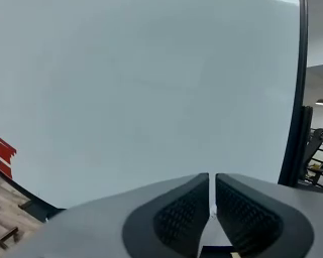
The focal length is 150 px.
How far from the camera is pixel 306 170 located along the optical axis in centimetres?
130.4

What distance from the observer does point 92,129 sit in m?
0.267

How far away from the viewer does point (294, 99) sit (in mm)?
201

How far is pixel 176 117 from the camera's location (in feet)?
0.803

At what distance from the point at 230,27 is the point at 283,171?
289mm

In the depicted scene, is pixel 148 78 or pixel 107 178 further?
pixel 107 178

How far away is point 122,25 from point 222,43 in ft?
0.575

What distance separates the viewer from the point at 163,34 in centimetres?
22.4

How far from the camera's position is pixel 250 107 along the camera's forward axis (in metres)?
0.221

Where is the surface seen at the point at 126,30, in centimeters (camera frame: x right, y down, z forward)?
(-6.8, -16.0, 23.1)

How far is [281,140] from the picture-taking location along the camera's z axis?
0.219 m

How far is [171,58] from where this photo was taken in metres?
0.230

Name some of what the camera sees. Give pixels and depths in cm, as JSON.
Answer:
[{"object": "whiteboard", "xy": [133, 45], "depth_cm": 23.4}]

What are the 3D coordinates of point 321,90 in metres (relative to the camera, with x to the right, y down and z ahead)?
(5.138, -1.052, 3.068)

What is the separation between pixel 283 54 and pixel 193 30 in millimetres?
174

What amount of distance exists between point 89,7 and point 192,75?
9.53 inches

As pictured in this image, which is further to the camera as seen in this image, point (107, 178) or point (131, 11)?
point (107, 178)
